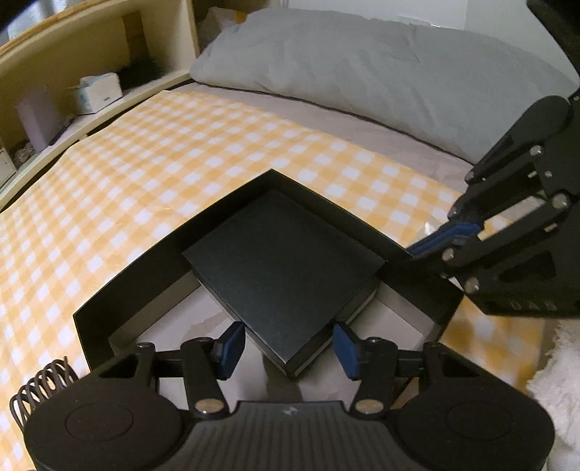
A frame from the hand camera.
### As seen in the photo, which lies farther from the camera: the spot at (381, 122) or the spot at (497, 368)?
spot at (381, 122)

### How far off is the spot at (128, 176) from whoever took this picture in millimetres? Digits only.
321

### I'm trying to tell which is farther from the camera, the spot at (431, 91) or the spot at (189, 119).
spot at (189, 119)

### what depth is the spot at (485, 77) at
Give it in millimetres. Digits only.
284

### Where along the depth axis is the spot at (186, 320), counting from the camera in millimetres? Digits only.
201

### distance from the spot at (128, 176) to the spot at (485, 77) in millimetres? Digits only.
600

